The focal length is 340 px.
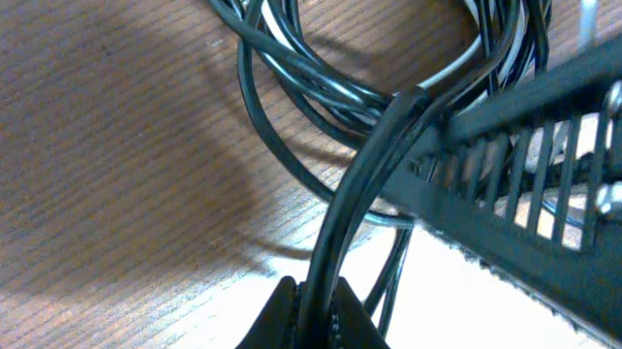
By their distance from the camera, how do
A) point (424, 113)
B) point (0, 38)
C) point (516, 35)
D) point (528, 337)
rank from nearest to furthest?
point (424, 113) → point (0, 38) → point (516, 35) → point (528, 337)

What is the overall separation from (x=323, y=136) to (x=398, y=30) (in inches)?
2.23

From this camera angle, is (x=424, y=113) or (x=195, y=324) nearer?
(x=424, y=113)

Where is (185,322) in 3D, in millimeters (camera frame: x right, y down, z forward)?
(-48, 57, 128)

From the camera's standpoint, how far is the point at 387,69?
0.143 meters

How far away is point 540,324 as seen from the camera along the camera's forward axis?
165 millimetres

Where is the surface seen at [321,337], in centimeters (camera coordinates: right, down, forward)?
(0.2, 3.7, 7.6)

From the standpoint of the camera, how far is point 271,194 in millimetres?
134

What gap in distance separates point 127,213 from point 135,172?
0.015m

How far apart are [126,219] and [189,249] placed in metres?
0.025

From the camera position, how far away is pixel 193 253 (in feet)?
0.420

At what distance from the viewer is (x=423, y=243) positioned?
14.9 centimetres

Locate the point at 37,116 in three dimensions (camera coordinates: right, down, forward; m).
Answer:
(-0.094, -0.020, 0.115)

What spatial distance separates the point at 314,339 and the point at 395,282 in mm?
78

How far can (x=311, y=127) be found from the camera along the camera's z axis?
0.136 m

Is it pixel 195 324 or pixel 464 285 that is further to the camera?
pixel 464 285

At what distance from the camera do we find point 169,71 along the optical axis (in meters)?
0.124

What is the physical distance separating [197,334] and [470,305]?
12.2cm

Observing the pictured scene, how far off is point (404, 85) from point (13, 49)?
0.472 ft

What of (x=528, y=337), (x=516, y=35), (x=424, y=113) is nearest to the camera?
(x=424, y=113)

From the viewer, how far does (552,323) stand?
0.548 feet

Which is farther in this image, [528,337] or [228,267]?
[528,337]

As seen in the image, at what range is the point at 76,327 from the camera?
120 millimetres
